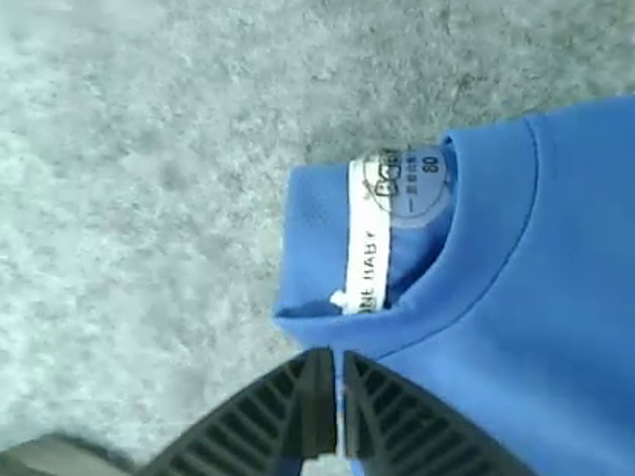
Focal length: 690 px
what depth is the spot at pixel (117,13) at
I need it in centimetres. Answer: 20 centimetres.
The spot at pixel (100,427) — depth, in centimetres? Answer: 22 centimetres.
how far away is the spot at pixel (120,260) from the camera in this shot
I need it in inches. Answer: 8 inches.
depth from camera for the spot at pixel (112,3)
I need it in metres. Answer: 0.20 metres.
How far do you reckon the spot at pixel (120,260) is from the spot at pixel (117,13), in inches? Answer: 3 inches.
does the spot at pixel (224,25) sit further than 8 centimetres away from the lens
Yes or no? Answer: Yes.
